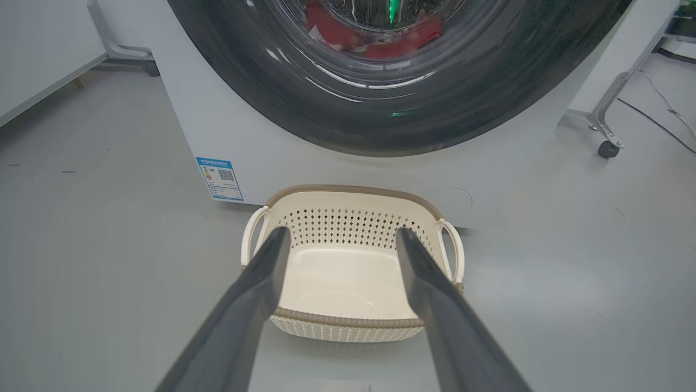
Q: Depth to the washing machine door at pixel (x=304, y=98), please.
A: 13.0 in.
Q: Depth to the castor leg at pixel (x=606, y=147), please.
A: 32.9 in.
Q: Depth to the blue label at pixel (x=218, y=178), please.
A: 18.9 in.
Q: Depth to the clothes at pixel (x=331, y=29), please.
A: 13.7 in.
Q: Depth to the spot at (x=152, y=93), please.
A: 32.0 in.
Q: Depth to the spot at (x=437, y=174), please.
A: 17.2 in.
